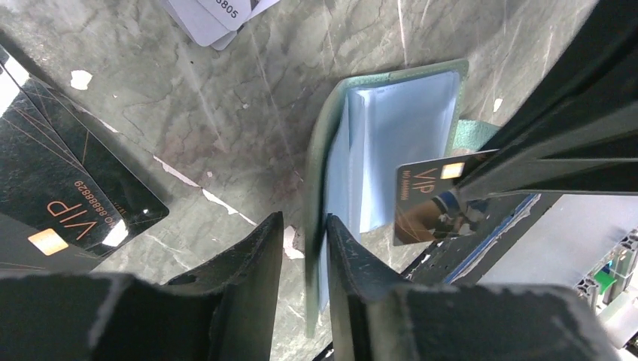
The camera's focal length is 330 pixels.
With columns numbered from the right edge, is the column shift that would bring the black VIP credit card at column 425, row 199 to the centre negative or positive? Positive.
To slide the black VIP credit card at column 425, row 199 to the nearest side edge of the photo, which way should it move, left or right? Right.
